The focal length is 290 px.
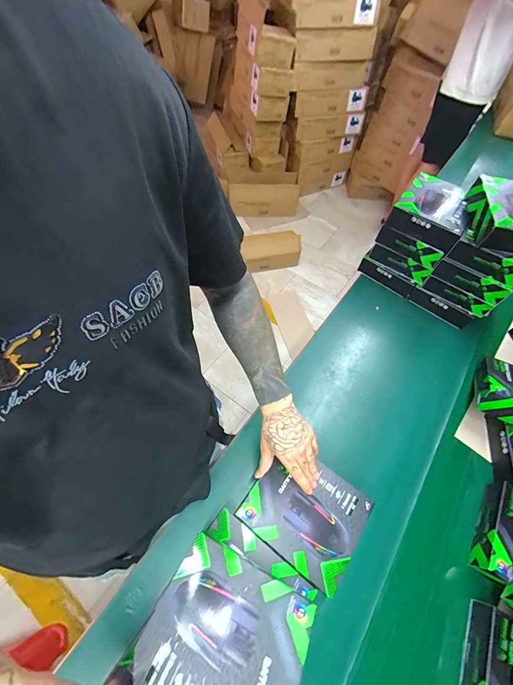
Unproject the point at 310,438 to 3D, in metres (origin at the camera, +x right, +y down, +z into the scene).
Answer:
(0.091, 0.160, 0.486)

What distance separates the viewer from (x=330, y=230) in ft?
6.621

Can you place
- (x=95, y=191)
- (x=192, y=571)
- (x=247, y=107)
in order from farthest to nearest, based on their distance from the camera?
(x=247, y=107)
(x=192, y=571)
(x=95, y=191)

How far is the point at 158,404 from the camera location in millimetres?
289

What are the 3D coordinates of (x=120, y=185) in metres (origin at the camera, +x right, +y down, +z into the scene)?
(-0.087, -0.100, 0.187)

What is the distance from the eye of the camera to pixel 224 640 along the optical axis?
1.129 ft

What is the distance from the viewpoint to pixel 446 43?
4.309 feet

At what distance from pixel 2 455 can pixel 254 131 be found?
2073 millimetres

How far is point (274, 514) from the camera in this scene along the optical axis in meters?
0.482

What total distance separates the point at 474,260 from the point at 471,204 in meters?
0.132

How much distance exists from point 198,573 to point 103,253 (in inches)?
16.26

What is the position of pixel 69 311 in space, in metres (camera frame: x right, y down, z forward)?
(-0.117, -0.019, 0.183)

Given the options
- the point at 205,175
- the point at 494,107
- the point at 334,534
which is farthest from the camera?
the point at 494,107

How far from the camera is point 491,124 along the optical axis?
135.5 cm

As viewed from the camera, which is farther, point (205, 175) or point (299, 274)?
point (299, 274)

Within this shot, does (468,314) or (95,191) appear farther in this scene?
(468,314)

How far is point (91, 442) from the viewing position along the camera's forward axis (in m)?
0.251

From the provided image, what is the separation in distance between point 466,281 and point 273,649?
29.73 inches

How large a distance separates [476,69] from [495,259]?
0.992 meters

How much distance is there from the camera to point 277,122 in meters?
1.761

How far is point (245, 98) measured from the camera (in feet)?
5.645

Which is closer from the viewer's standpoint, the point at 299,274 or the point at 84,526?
the point at 84,526

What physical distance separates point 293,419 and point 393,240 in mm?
528
